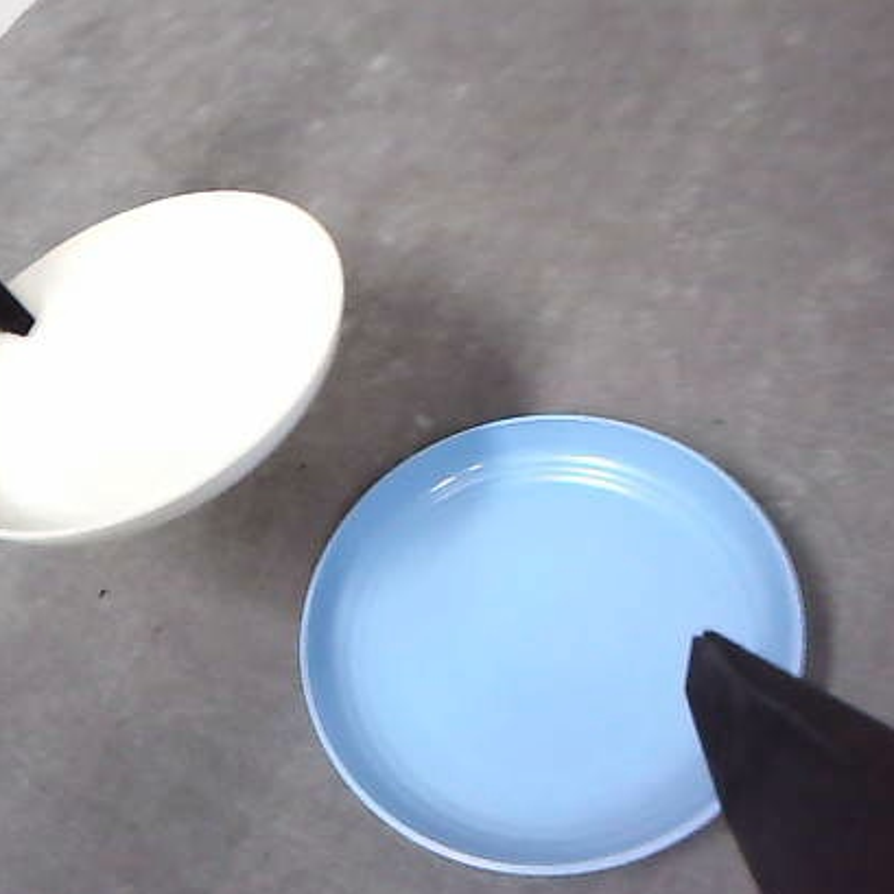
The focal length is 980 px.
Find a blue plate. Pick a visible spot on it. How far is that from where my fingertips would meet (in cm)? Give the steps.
Where the fingertips would meet: pixel (333, 666), depth ≈ 12.3 cm
Blue plate: pixel (554, 639), depth ≈ 40.9 cm
Ahead = object depth − fingertip depth = 40.9 − 12.3 = 28.6 cm
Right of the fingertips ≈ 9.4 cm
Down from the fingertips ≈ 5.7 cm
Total distance = √(ahead² + right² + down²) = √(28.6² + 9.4² + 5.7²) = 30.6 cm
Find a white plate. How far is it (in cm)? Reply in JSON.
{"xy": [134, 366], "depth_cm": 44.8}
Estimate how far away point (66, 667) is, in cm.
48.5
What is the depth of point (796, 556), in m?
0.404
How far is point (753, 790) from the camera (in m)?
0.105
